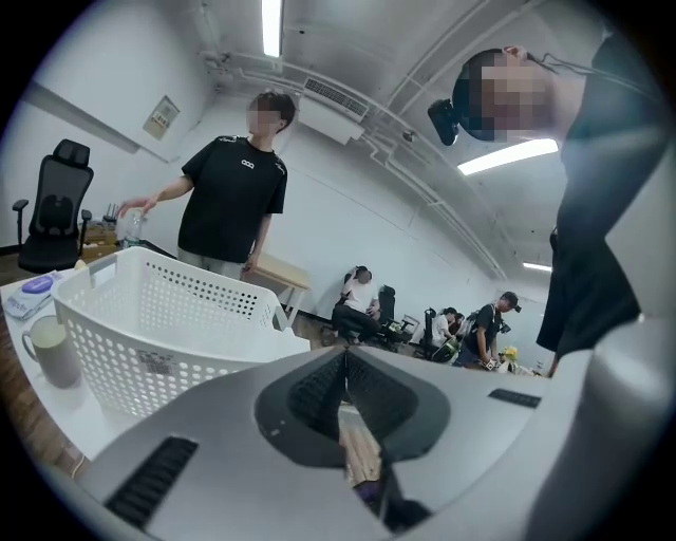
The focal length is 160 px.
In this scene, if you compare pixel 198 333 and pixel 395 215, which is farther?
pixel 395 215

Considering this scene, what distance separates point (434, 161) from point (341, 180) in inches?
64.68

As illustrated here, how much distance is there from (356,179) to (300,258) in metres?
1.643

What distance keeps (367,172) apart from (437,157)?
1.277 meters

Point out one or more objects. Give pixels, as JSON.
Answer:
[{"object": "pale mug", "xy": [52, 352]}, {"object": "person", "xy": [230, 202]}]

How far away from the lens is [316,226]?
2478 millimetres

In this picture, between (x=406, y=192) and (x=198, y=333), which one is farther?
(x=406, y=192)

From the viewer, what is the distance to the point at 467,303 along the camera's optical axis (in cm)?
380.0

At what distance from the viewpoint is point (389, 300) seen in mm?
2896

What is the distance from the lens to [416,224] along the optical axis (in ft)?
9.619

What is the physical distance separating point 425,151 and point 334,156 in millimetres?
1524

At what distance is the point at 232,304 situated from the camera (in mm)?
351

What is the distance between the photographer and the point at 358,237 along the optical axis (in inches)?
105.50

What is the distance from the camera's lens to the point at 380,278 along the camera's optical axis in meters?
2.910

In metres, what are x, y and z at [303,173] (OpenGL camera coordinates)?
(-0.597, 1.532, -2.287)

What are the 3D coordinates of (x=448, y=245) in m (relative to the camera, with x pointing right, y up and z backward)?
(2.455, 0.551, -3.237)

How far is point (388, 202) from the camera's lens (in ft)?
8.893

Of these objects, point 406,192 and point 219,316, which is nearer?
point 219,316
